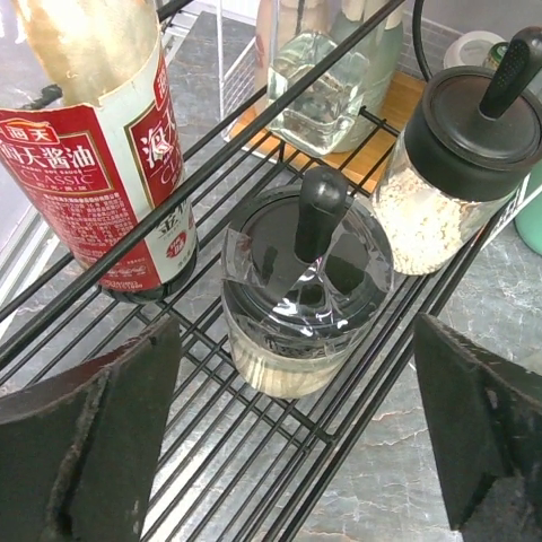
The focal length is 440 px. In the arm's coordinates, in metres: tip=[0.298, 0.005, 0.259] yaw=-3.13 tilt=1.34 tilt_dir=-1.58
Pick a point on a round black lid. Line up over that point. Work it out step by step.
Round black lid: at (478, 132)
Going straight down, the gripper lands at: (295, 329)
Error right in the picture ≈ 0.077 m
Error up in the picture ≈ 0.088 m
Picture right, in the arm's axes = (cos(yaw), sin(yaw)) = (cos(-3.13), sin(-3.13)) = (-1.000, -0.012)
Picture up, in the arm's axes = (-sin(yaw), cos(yaw)) = (0.012, -1.000)
Move = error right * picture right + error up * picture up = 0.077 * (-1.000, -0.012) + 0.088 * (0.012, -1.000) = (-0.076, -0.089) m
New position = tip + move = (0.298, 0.005) + (-0.076, -0.089) = (0.222, -0.084) m
Length of the move = sqrt((-0.076)^2 + (-0.089)^2) = 0.117 m
Lined up already (within 0.02 m)? 0.117 >= 0.02, so no
